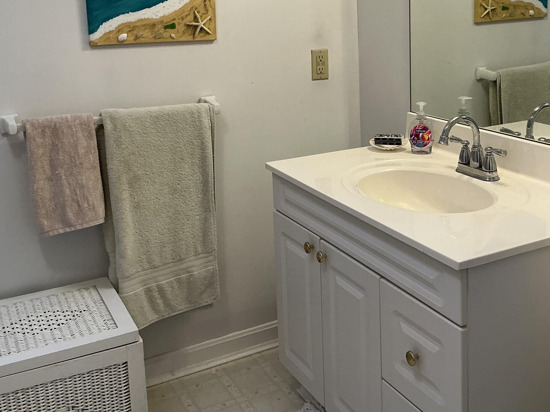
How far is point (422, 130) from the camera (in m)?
2.111
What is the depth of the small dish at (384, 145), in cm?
219.7
